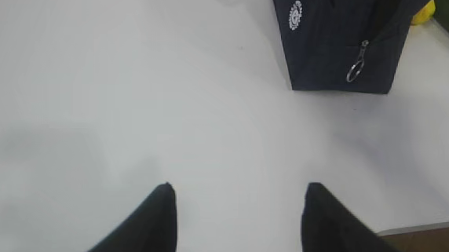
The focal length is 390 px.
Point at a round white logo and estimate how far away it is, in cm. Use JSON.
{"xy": [296, 12], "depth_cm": 45.8}
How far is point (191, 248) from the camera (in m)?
0.351
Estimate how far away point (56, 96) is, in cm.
45.6
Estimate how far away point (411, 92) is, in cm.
47.8
